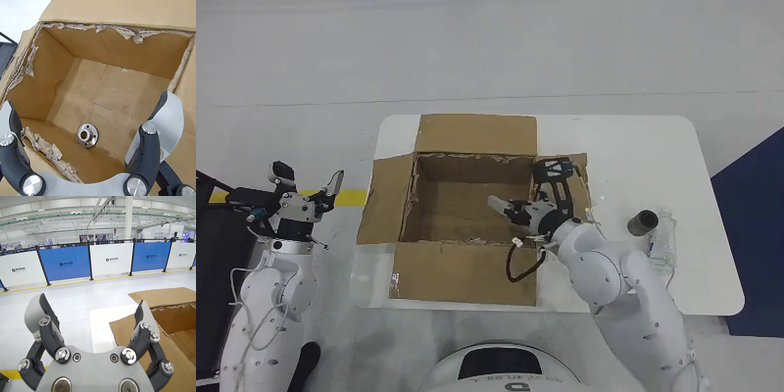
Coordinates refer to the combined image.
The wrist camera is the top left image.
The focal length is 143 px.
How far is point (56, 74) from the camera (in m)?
0.404
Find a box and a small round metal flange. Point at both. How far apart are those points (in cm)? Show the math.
Box: pixel (115, 56), depth ~ 30.7 cm
Small round metal flange: pixel (87, 136), depth ~ 33.2 cm
Gap across the image ~ 19.1 cm
Depth gap = 33.2 - 30.7 = 2.5 cm
Straight-line distance = sqrt(gap across the image**2 + depth gap**2) = sqrt(19.1**2 + 2.5**2) = 19.3 cm
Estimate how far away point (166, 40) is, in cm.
18.8
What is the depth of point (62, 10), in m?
0.286
